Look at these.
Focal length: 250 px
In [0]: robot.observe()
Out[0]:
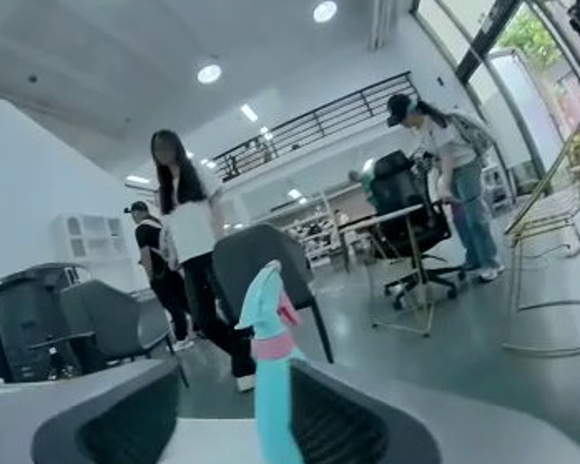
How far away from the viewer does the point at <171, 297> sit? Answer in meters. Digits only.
2.35
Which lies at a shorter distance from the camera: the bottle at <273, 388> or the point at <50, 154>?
bottle at <273, 388>
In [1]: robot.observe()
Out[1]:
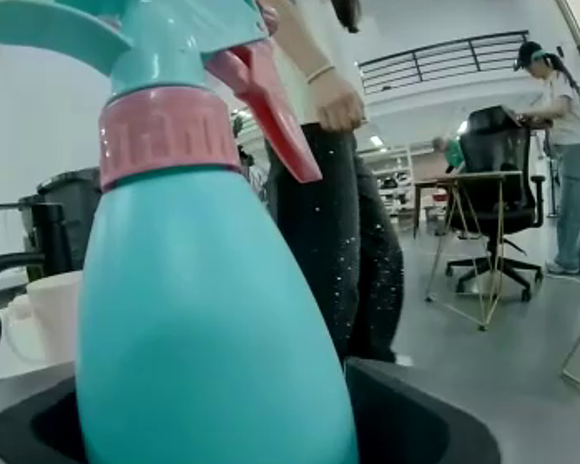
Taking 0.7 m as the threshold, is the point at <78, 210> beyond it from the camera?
yep
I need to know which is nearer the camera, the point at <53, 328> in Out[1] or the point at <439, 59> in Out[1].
point at <53, 328> in Out[1]
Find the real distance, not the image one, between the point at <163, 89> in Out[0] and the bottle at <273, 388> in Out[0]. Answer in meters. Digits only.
7.05
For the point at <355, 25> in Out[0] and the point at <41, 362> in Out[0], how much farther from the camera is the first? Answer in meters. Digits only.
4.38
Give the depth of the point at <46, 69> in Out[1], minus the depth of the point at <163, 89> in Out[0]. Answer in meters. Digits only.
-3.91
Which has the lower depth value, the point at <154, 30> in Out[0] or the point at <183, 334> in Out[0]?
point at <183, 334> in Out[0]
